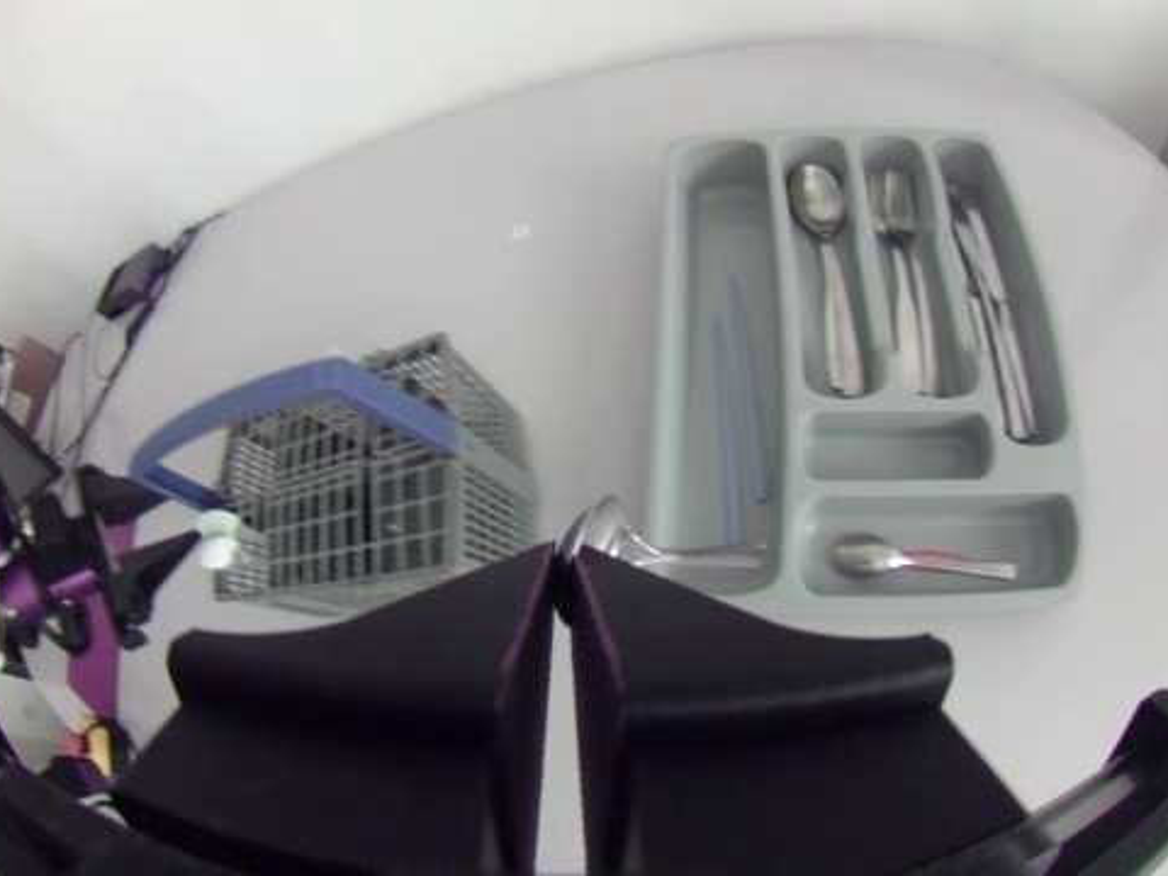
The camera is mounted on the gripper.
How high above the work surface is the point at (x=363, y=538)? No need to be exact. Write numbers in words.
one hundred twenty-one millimetres
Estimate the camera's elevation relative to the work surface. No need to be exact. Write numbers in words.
three hundred fifty-eight millimetres
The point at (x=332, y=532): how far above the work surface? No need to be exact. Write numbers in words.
one hundred twenty millimetres
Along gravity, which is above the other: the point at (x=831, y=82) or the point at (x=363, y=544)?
the point at (x=363, y=544)
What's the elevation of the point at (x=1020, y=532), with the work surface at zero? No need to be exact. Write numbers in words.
zero millimetres
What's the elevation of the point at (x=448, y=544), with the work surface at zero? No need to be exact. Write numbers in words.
one hundred twenty millimetres
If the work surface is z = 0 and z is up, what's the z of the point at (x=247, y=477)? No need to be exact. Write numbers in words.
one hundred twenty-one millimetres
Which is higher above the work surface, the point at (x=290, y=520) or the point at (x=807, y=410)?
the point at (x=290, y=520)
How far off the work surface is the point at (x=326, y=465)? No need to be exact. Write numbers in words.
one hundred twenty-two millimetres
